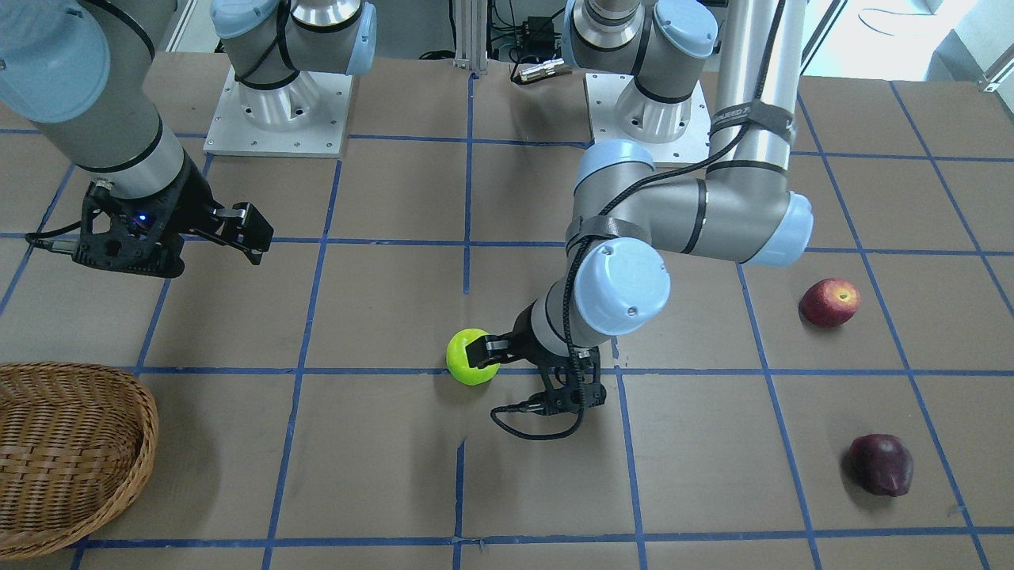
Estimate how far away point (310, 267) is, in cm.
93.5
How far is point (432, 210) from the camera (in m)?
1.001
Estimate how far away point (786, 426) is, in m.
0.831
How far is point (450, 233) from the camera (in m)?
0.983
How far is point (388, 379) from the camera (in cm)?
83.8
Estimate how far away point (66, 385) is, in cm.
77.0
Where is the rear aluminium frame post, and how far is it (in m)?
(470, 54), 1.161 m
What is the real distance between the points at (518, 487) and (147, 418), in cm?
50.4
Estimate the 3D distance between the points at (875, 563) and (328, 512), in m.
0.742
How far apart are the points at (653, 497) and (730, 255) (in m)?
0.403
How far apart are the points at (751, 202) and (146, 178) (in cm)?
52.6
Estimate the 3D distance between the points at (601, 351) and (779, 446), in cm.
29.3
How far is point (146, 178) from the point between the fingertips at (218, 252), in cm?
19.8
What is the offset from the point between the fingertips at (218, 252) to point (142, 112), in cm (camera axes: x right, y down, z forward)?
5.8, -9.2, -22.0
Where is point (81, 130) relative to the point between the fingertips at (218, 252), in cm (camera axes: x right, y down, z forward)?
3.5, -7.0, -25.1
